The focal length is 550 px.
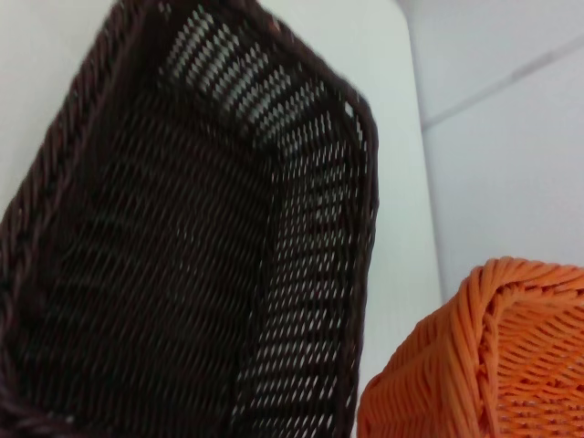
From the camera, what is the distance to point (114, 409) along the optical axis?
12.29 inches

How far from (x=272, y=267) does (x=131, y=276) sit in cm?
10.7

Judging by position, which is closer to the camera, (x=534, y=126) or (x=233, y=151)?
(x=233, y=151)

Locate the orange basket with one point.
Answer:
[493,356]

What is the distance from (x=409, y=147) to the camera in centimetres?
63.7

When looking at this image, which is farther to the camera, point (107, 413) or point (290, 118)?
point (290, 118)

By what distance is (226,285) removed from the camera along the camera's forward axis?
0.389 metres

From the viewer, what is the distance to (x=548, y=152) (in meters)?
0.532

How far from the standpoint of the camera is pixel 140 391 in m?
0.325

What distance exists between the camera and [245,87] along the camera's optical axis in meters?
0.395

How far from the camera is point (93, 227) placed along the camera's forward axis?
333 mm

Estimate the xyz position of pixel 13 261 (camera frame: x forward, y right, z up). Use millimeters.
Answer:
(219, -112, -16)

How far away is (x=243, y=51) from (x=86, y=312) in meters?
0.193

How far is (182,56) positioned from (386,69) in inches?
13.34

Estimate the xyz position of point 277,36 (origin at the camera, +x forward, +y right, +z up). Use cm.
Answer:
(35.9, -1.3, 11.9)

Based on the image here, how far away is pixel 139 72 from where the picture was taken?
36.7 cm

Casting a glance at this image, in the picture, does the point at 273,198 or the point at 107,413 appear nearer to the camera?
the point at 107,413

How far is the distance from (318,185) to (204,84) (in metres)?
0.109
